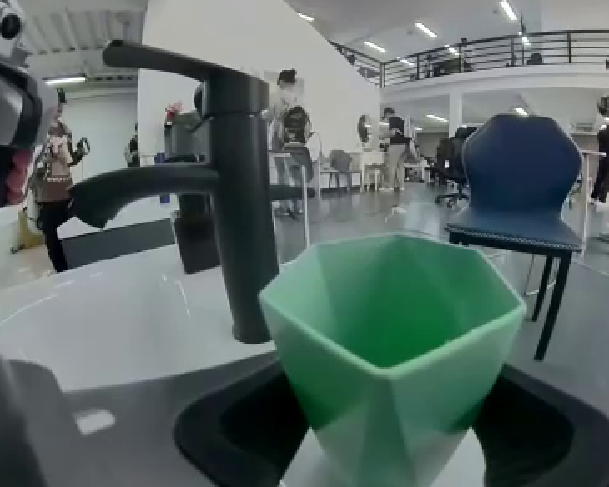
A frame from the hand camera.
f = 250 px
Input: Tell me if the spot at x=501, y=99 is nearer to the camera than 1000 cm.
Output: Yes.
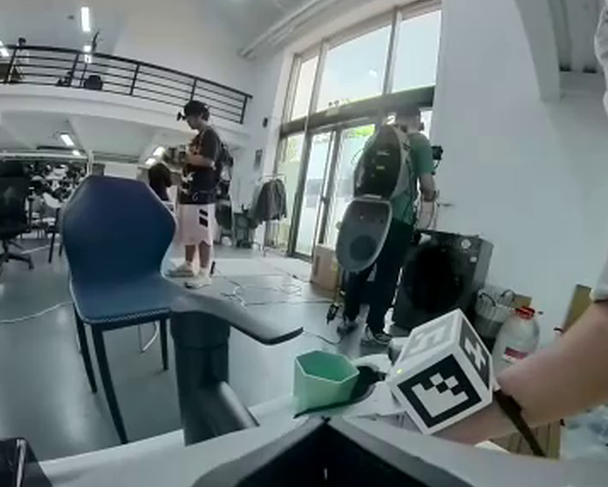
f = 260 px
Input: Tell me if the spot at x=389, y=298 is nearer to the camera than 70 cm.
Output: No.
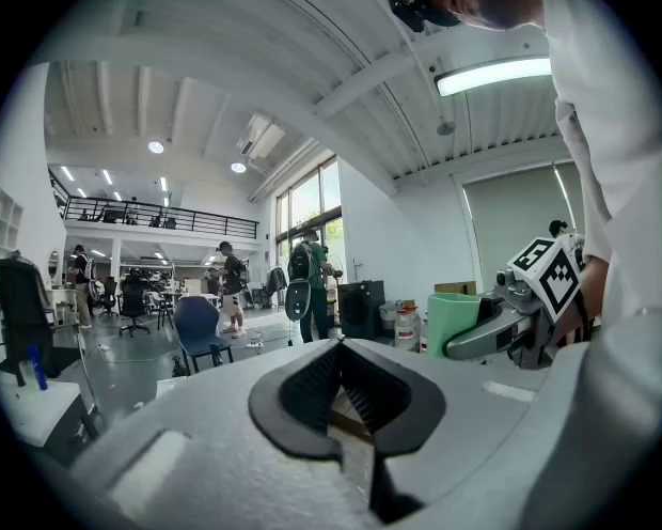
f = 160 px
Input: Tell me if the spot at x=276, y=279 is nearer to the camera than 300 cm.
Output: No.
